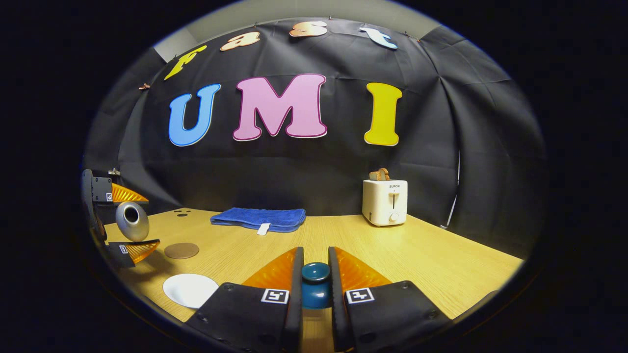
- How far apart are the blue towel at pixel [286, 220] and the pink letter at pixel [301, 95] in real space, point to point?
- ~536 mm
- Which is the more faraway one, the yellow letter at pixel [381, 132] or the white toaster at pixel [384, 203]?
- the yellow letter
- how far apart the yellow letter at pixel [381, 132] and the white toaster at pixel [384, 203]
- ~321 mm
